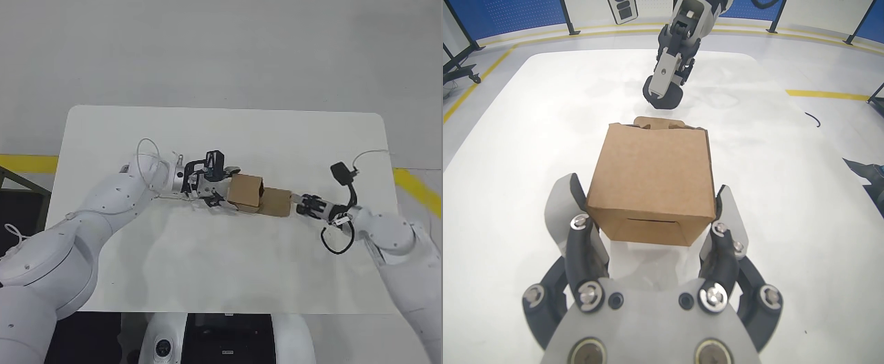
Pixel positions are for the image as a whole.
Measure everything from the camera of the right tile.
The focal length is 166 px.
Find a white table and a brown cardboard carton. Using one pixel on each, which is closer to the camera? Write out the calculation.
White table: at (529, 138), depth ≈ 24.1 cm
Brown cardboard carton: at (650, 179), depth ≈ 10.3 cm
Depths: 10.3 < 24.1
Closer to the camera: brown cardboard carton
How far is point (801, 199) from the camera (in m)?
0.196
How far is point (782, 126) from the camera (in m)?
0.269
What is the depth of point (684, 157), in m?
0.115
